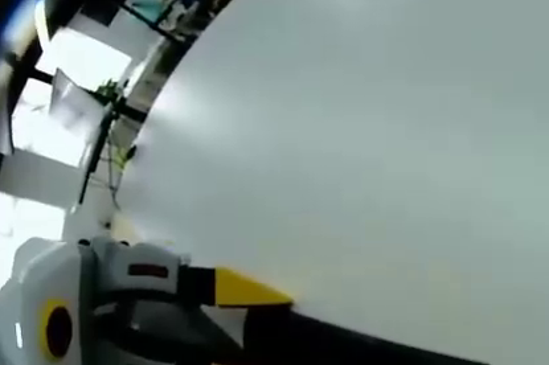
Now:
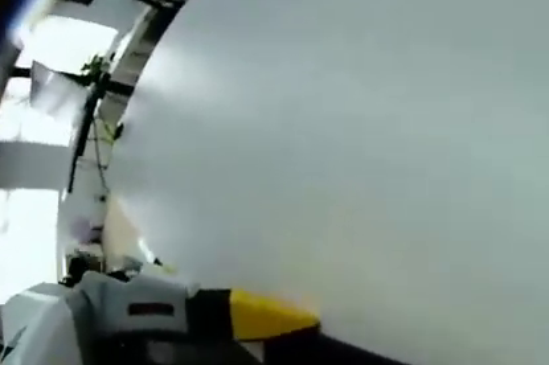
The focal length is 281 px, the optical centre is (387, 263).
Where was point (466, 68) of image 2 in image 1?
[425, 87]
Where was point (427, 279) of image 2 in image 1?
[389, 261]
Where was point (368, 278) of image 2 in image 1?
[338, 264]
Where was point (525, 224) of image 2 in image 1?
[475, 206]
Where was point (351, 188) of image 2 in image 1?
[328, 190]
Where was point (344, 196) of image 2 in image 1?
[322, 197]
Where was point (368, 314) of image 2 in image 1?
[337, 297]
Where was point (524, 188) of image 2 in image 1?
[473, 177]
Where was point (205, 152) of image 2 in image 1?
[210, 169]
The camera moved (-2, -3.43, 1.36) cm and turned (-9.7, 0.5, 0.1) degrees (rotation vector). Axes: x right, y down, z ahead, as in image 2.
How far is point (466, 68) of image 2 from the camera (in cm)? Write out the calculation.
In image 1: (425, 87)
Lens distortion: too large to triangulate
Estimated depth ≈ 12.4 cm
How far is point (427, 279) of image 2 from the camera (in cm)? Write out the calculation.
In image 1: (389, 261)
Lens distortion: small
Corrected for the turn = (389, 261) rotated by (9.7, -0.5, -0.1) degrees = (387, 213)
Disparity in y = 213 − 279 = -66 px
Pixels from centre = 213 − 263 = -50 px
Depth = (focal length × move down − pixels from centre × move ahead) / disparity = (281 × (-3.43) − (-50) × 1.36) / (-66) = (-963.83 − (-68)) / (-66) = -895.83 / (-66) = 13.6 cm
